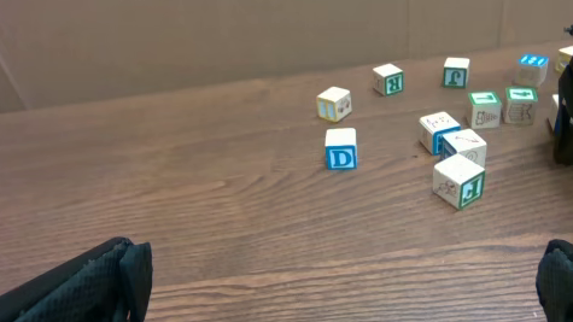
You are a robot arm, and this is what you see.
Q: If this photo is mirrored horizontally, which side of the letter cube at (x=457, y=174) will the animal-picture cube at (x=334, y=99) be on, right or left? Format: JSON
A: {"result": "right"}
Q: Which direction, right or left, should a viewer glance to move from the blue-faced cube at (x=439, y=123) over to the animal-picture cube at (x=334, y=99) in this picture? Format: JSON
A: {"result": "left"}
